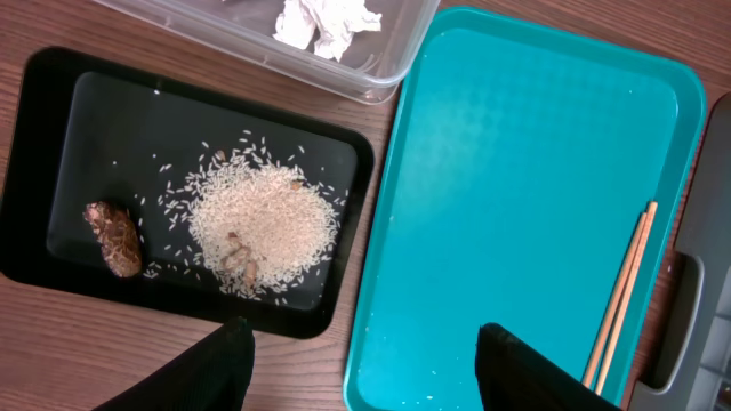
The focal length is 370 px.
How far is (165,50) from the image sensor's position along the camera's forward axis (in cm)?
31.5

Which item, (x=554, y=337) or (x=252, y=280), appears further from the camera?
(x=554, y=337)

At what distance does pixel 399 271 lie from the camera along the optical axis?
36.7 cm

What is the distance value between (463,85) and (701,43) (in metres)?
0.26

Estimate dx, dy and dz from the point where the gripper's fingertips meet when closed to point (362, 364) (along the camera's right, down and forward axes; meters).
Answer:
(-0.004, 0.127, 0.280)

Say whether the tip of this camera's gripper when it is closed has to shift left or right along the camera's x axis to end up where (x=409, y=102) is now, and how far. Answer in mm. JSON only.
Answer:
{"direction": "right", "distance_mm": 40}

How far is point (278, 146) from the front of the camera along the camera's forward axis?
0.33 metres

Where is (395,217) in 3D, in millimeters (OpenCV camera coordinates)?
(28, 10, 359)

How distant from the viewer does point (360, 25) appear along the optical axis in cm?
28.9

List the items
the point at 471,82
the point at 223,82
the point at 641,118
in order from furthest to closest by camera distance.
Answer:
the point at 641,118, the point at 471,82, the point at 223,82

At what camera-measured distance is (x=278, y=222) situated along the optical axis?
0.34m

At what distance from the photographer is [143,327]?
0.34 meters

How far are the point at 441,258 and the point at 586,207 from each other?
0.16 metres

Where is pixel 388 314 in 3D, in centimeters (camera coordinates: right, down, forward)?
(2.2, 10.8, 37.1)

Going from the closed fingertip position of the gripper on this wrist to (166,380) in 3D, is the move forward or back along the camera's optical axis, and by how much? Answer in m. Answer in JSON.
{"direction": "back", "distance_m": 0.034}

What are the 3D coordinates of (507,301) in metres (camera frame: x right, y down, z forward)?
(0.146, 0.099, 0.385)

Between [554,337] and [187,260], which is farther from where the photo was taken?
[554,337]

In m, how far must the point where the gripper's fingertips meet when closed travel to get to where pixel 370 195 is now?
0.26

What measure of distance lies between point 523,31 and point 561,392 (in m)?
0.36

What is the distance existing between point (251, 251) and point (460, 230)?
0.662 ft

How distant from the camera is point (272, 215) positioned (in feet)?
1.11

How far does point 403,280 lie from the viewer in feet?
1.21

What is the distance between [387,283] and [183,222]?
199 mm

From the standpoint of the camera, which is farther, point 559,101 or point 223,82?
point 559,101

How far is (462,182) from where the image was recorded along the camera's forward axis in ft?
1.19

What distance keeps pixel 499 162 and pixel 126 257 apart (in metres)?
0.35

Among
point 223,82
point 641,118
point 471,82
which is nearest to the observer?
point 223,82
